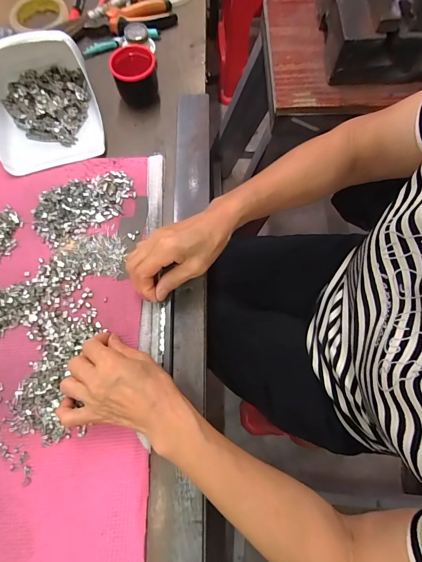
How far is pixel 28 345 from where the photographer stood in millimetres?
385

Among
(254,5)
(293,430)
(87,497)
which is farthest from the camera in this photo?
(254,5)

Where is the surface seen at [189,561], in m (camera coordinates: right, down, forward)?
(-0.023, 0.286, 0.330)

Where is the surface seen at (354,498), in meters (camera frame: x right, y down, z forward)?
(0.355, 0.537, 0.807)

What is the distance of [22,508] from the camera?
13.19 inches

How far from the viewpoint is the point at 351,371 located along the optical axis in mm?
416

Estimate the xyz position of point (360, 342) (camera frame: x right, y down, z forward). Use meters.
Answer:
(0.164, 0.067, 0.356)

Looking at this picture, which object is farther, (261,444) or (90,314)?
(261,444)

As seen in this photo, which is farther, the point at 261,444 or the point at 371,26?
the point at 261,444

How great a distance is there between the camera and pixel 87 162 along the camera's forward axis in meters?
0.463

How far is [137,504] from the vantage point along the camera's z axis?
0.338m

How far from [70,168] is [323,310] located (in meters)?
0.427

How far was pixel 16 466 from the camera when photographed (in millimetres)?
346

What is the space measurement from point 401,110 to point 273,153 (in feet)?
1.078

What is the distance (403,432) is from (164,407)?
0.679 ft

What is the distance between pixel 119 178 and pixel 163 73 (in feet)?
0.718

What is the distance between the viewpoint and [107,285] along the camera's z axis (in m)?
0.408

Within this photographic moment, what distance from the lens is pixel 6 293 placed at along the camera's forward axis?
1.308 ft

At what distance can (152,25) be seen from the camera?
0.540 m

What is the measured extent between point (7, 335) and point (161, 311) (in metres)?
0.192

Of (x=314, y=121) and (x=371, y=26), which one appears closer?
(x=371, y=26)

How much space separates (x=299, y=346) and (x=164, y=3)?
25.82 inches

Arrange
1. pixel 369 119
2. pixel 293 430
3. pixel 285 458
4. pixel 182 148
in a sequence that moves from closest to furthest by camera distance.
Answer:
pixel 369 119 < pixel 182 148 < pixel 293 430 < pixel 285 458
